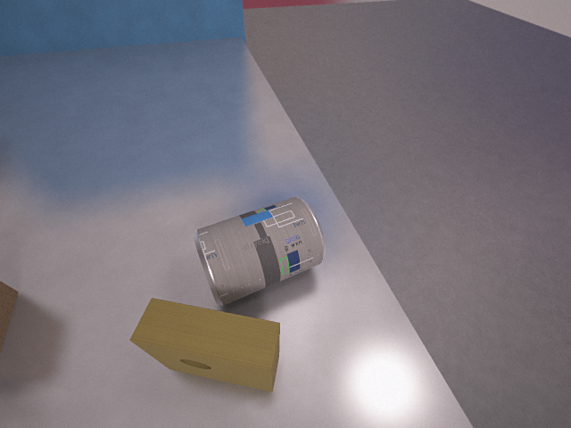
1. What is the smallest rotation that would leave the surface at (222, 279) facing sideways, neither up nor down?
37°
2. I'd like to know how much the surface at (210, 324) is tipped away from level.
0°
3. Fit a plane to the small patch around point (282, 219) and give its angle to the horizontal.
5°
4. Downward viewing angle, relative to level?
50°
